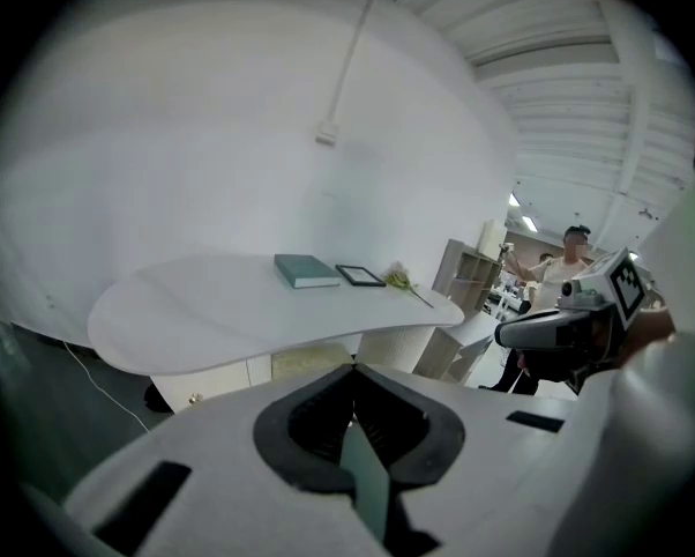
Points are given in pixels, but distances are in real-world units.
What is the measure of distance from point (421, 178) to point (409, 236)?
1.174ft

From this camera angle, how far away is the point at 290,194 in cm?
68.3

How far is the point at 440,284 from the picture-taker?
1245mm

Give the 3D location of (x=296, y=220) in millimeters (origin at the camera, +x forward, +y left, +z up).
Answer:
(733, 227, 258)

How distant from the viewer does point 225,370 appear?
1.005 ft

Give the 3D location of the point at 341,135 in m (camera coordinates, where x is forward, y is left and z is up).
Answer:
(0.660, 0.031, 0.646)

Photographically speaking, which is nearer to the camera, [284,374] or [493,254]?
[284,374]

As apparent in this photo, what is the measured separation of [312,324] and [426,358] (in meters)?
1.335

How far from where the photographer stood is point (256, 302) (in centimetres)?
39.3

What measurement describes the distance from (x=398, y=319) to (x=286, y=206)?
2.061 feet

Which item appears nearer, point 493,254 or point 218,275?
point 218,275

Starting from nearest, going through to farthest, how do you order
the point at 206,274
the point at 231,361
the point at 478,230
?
the point at 231,361
the point at 206,274
the point at 478,230

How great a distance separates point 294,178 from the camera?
26.17 inches

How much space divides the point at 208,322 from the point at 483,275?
75.39 inches

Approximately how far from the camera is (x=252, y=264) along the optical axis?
611 mm

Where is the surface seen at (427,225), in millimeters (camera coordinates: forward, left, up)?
(1044, -519, 343)

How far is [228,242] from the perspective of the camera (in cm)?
65.1

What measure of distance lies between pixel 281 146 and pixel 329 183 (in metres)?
0.261

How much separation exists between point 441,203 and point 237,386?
4.459 feet

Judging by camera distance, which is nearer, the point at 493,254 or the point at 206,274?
the point at 206,274

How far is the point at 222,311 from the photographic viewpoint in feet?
1.062

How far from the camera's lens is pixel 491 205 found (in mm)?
1285

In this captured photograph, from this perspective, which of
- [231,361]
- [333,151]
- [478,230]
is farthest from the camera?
[478,230]
